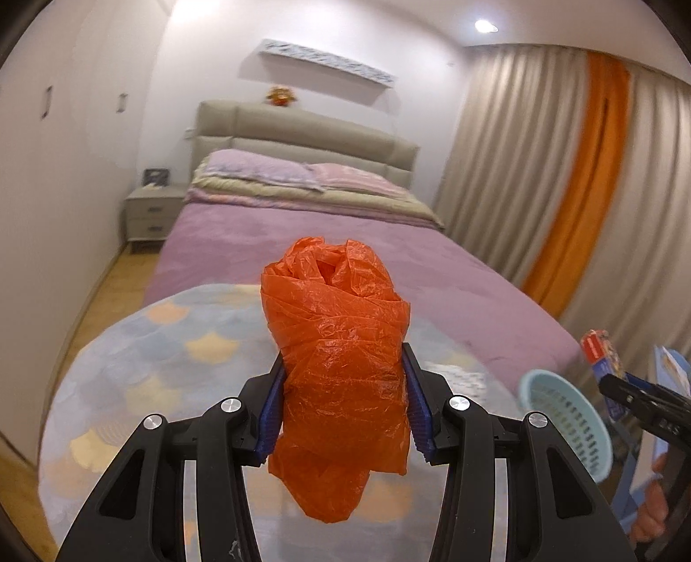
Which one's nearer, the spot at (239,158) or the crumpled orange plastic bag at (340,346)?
crumpled orange plastic bag at (340,346)
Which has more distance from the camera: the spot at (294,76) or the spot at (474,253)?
spot at (474,253)
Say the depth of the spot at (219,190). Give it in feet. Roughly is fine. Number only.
4
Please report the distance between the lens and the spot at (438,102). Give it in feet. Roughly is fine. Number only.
7
